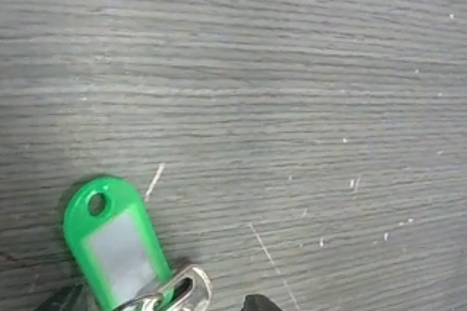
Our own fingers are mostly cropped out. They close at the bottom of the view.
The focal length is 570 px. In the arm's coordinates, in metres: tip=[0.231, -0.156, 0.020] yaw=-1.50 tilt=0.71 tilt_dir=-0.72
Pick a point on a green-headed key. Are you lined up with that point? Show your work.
Green-headed key: pixel (108, 231)
Going straight down, the gripper lands at: (152, 292)
Error right in the picture ≈ -0.012 m
Error up in the picture ≈ 0.019 m
Picture right, in the arm's axes = (cos(yaw), sin(yaw)) = (cos(-1.50), sin(-1.50)) = (0.071, -0.997)
Picture up, in the arm's axes = (-sin(yaw), cos(yaw)) = (0.997, 0.071)
Move = error right × picture right + error up × picture up = -0.012 × (0.071, -0.997) + 0.019 × (0.997, 0.071) = (0.018, 0.013) m
Target = tip + move = (0.231, -0.156) + (0.018, 0.013) = (0.249, -0.143) m
Length of the move = √(0.018² + 0.013²) = 0.022 m
Lined up (within 0.02 m)? 0.022 ≥ 0.02, so no
